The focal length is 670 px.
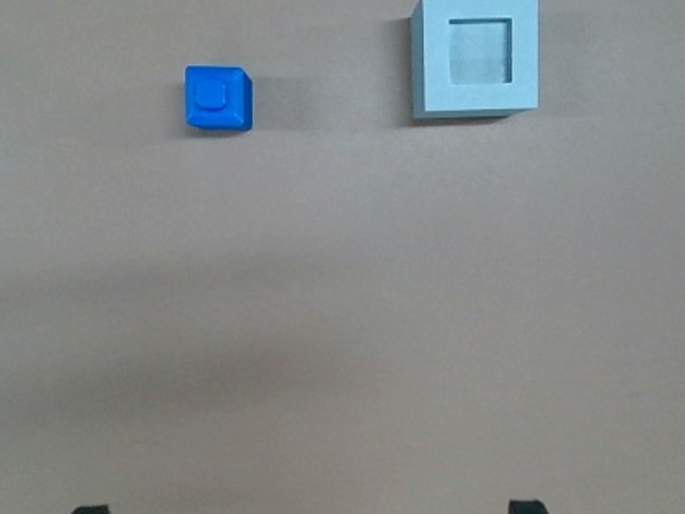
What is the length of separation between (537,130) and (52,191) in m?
0.44

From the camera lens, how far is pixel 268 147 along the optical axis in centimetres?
60.5

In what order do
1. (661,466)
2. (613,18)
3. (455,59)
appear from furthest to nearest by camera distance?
(661,466) → (613,18) → (455,59)

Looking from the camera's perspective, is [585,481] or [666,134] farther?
[585,481]

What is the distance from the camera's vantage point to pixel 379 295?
623 millimetres

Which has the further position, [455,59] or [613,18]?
[613,18]

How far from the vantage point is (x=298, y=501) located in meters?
0.65

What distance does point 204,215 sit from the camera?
2.006 feet

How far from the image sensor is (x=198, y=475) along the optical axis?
643 mm

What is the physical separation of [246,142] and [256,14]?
0.366 feet

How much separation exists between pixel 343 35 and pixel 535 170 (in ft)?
0.70

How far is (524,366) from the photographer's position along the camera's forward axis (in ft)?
2.08

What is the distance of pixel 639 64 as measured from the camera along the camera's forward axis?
60.1 cm

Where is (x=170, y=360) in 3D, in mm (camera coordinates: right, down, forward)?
(-161, 98, 628)

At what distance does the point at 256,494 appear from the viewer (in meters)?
0.65

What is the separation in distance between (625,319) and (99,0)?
0.56m

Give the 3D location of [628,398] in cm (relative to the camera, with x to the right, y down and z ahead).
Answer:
(28.0, 13.9, 64.0)
